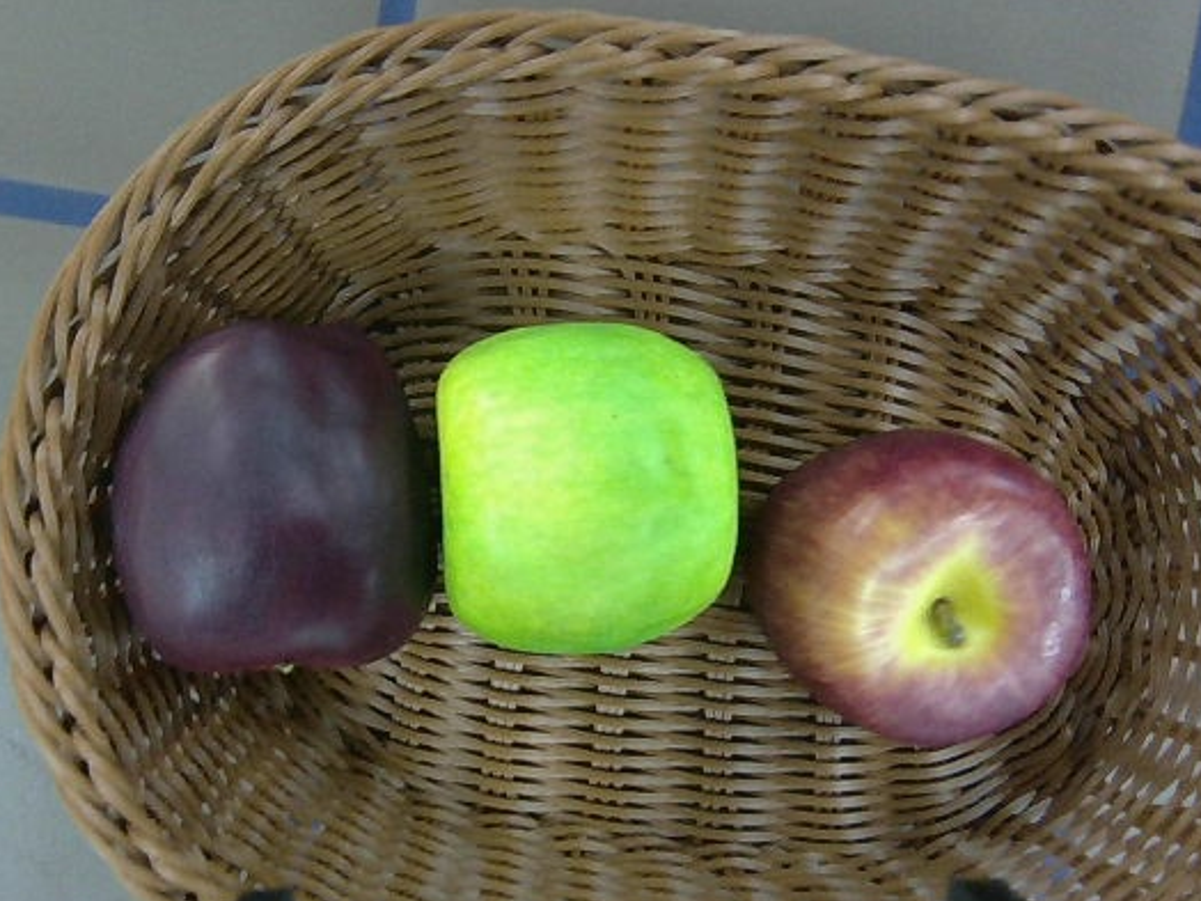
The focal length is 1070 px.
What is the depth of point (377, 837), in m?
0.29
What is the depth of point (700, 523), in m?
0.23
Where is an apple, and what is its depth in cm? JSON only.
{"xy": [915, 565], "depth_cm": 24.0}
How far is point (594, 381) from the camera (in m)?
0.23
